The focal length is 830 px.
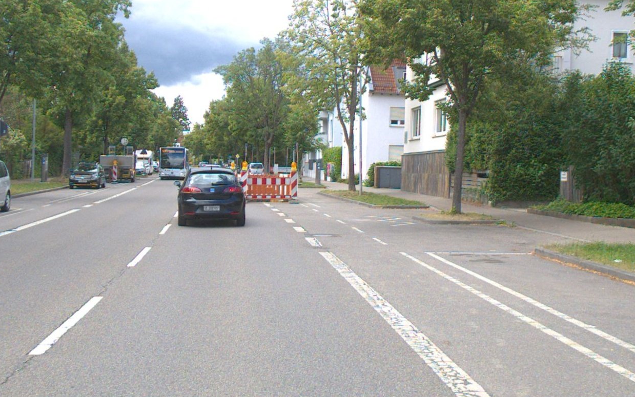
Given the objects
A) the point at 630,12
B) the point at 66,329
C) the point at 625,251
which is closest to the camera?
the point at 66,329

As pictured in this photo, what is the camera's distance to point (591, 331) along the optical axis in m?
8.16

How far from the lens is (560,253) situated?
47.9ft

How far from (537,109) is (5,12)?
66.7 ft

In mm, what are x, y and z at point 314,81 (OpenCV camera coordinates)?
(-137, -5518, 40853)

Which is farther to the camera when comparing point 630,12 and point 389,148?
point 389,148

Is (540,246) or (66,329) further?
(540,246)

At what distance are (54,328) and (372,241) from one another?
34.1ft

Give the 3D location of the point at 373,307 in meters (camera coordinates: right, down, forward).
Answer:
(0.62, 1.15, 9.26)

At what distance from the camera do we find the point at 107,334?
7529 millimetres

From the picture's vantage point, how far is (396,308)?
9278 millimetres

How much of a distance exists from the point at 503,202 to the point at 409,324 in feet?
77.4

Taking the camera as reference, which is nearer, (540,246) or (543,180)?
(540,246)

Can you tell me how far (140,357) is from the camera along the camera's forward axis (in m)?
6.72

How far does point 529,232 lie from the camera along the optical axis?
805 inches

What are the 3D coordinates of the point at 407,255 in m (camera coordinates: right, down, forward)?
(1.60, 0.96, 14.86)

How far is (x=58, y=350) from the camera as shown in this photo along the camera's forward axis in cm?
688

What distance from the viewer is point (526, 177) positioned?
31.0 metres

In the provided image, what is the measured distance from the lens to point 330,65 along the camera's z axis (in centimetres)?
4076

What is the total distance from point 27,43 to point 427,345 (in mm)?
29370

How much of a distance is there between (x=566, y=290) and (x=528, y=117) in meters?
21.2

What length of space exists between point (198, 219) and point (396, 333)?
12.9 m

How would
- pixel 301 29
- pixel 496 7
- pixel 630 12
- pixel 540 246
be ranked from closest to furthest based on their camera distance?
pixel 540 246, pixel 630 12, pixel 496 7, pixel 301 29
